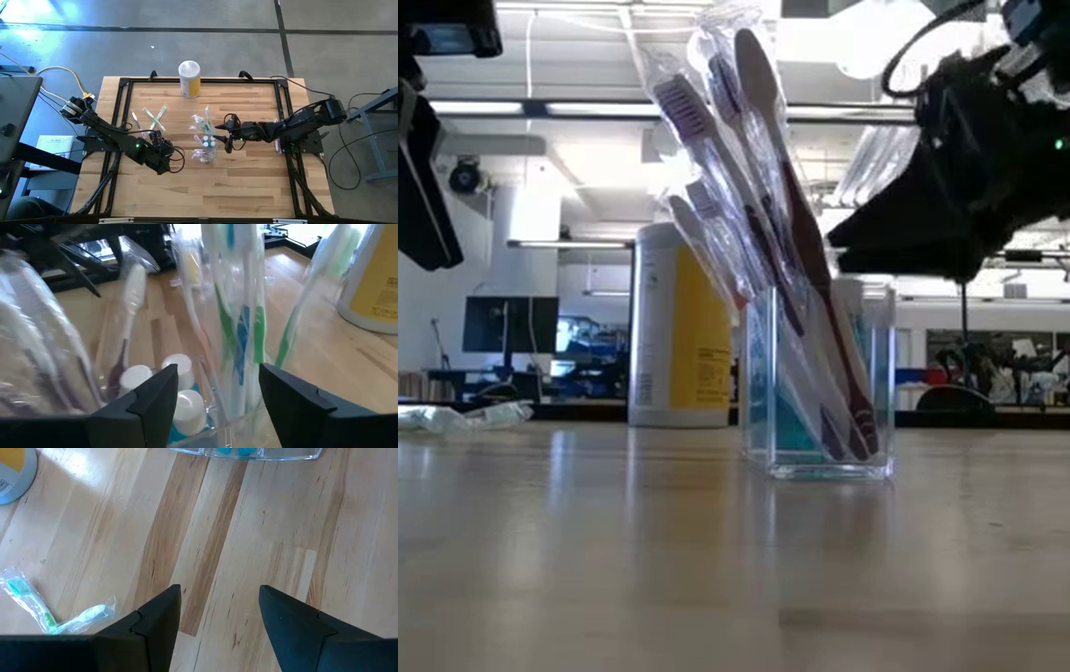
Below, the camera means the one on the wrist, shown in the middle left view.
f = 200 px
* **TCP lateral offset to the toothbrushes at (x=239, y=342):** right: 1.7 centimeters
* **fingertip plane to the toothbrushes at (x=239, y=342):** 4.8 centimeters
